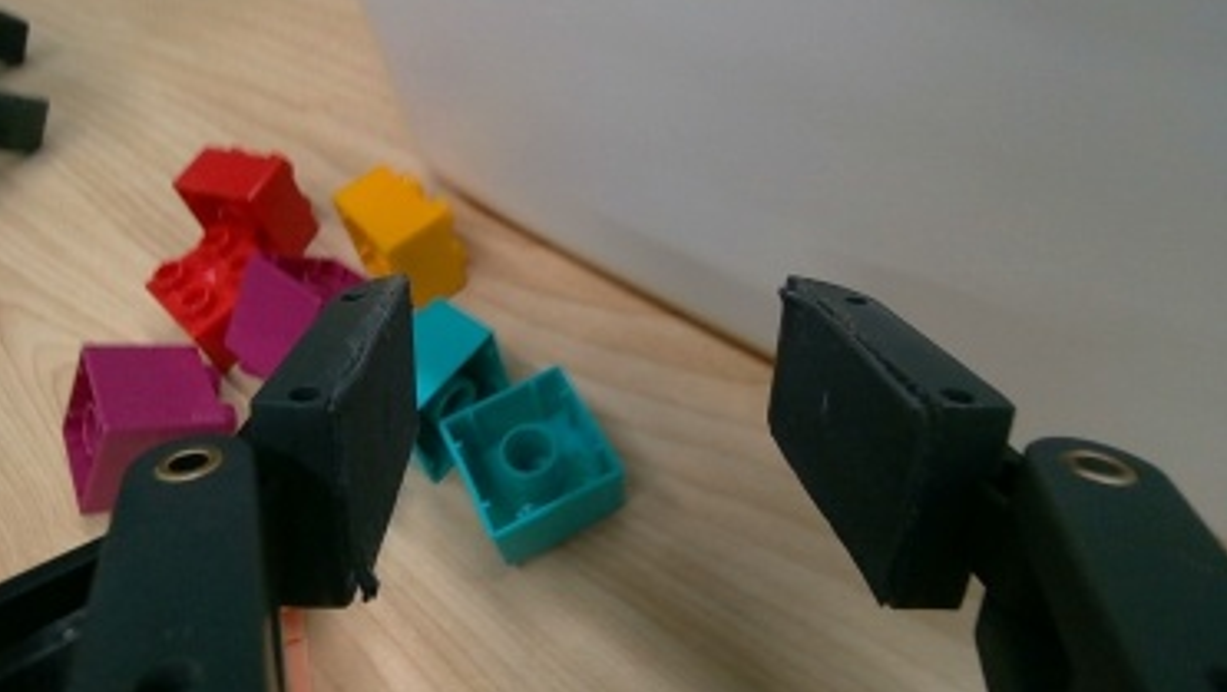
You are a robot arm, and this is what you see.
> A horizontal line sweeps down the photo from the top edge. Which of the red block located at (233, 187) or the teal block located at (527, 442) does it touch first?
the red block
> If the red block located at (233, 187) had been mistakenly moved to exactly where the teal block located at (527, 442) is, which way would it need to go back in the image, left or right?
left
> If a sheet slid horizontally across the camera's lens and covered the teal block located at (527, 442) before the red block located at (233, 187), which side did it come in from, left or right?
right
